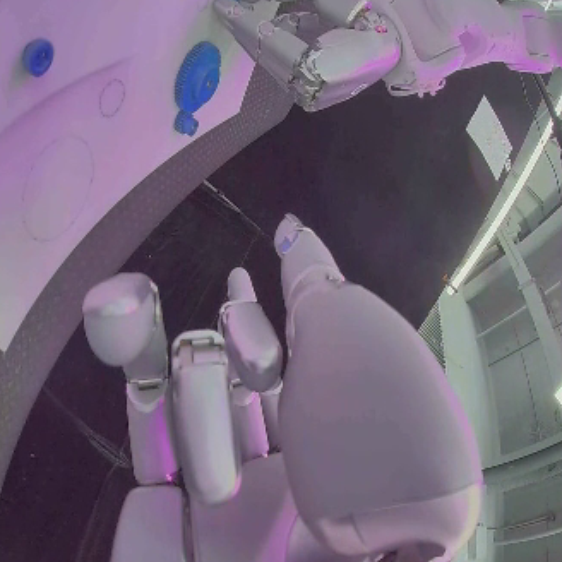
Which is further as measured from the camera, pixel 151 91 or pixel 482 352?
pixel 482 352

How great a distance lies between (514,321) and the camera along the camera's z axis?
1826mm

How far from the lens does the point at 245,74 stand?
0.978 feet

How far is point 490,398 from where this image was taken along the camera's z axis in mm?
1781

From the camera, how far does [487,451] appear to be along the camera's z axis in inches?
53.50

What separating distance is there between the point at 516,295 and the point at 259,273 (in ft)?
9.890

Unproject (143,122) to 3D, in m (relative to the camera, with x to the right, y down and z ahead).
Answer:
(-0.125, -0.115, 0.174)

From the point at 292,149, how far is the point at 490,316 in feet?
9.902

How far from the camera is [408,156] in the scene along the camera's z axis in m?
0.877

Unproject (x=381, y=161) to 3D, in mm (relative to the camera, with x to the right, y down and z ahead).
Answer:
(426, -429, 909)

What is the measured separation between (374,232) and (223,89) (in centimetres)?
89.1

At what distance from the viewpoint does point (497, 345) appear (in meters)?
2.004

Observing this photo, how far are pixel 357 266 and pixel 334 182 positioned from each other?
0.335m

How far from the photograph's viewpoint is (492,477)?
2.995 feet

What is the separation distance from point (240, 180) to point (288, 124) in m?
0.294

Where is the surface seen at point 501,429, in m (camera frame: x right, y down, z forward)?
(2.348, 1.231, 1.523)

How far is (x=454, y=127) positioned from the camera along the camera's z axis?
0.787m

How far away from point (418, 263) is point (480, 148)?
57.4 centimetres

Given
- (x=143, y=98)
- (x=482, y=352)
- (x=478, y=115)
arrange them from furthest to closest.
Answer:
(x=482, y=352), (x=478, y=115), (x=143, y=98)

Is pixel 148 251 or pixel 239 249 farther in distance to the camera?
pixel 239 249

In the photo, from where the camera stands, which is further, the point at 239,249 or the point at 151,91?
the point at 239,249

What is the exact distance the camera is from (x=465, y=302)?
244.3cm

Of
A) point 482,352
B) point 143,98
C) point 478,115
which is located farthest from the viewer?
point 482,352
